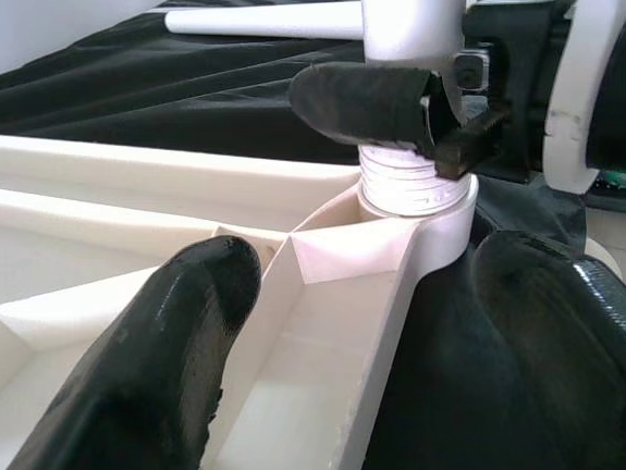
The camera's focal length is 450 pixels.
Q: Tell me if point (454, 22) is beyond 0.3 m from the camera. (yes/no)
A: no
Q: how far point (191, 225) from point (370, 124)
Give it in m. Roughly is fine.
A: about 0.11 m
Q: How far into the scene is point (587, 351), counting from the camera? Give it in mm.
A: about 62 mm
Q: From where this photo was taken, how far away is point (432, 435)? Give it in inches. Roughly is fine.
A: about 6 in
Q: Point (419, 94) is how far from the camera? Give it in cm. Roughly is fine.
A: about 13 cm
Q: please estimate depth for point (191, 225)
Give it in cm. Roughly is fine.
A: about 21 cm
